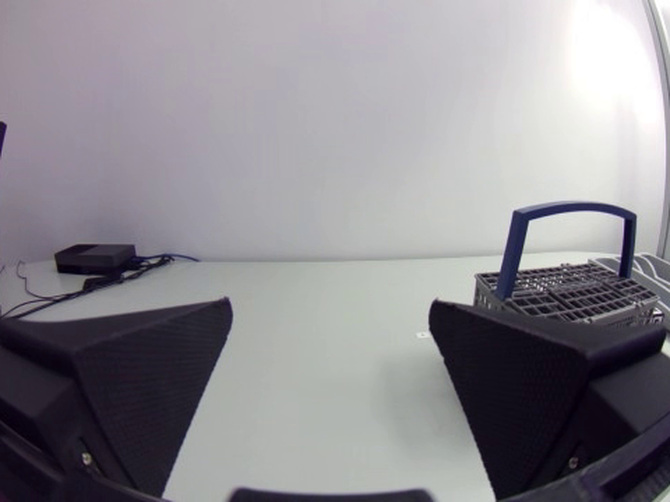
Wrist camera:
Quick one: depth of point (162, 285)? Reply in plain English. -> The distance between the lens and point (162, 285) is 62.7 cm.
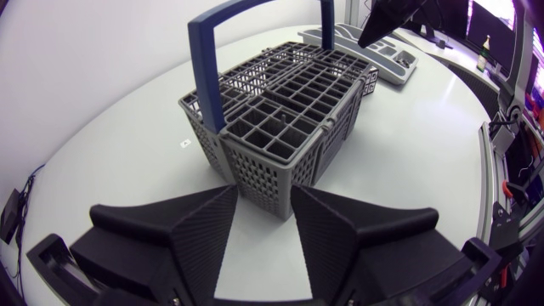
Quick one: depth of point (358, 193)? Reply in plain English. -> The distance between the lens and point (358, 193) is 22.8 cm.
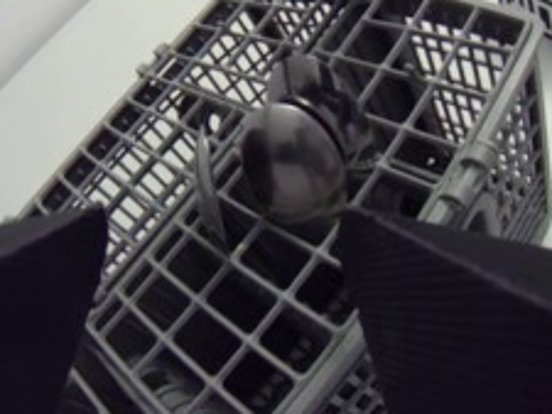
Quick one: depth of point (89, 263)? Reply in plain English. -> The distance between the lens and point (89, 263) is 9.9 cm.
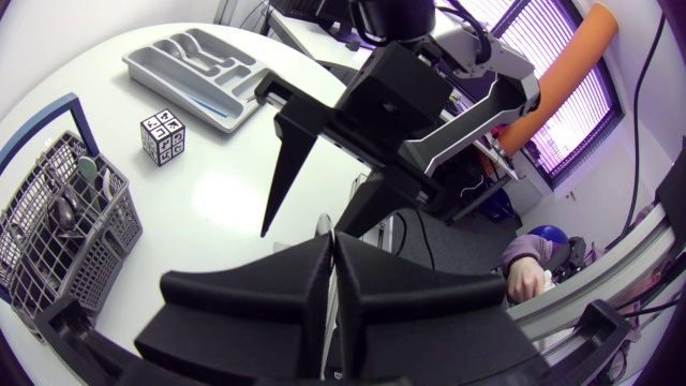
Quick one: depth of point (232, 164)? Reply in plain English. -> The distance between the lens and point (232, 164) is 41.5 cm.
